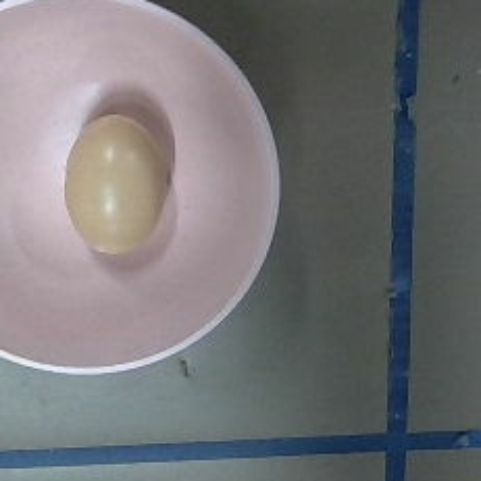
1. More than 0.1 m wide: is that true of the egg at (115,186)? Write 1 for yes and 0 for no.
0
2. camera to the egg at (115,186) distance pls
That's 0.393 m.
